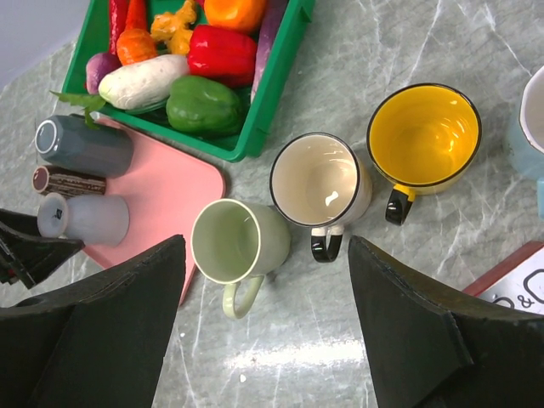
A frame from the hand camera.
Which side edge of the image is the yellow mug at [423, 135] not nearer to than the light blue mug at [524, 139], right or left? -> Right
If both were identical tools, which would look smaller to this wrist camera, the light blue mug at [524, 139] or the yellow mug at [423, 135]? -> The yellow mug
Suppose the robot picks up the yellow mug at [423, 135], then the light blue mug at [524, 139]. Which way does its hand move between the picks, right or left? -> Right
